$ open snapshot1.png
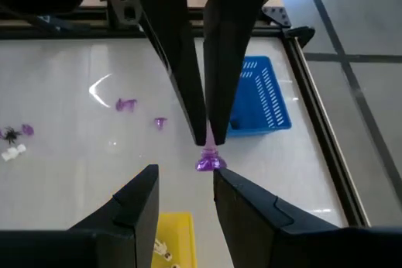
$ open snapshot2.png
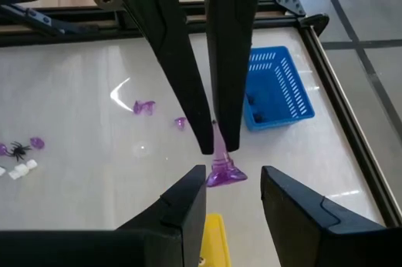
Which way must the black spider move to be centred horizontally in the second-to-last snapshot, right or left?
right
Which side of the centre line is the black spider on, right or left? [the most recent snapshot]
left
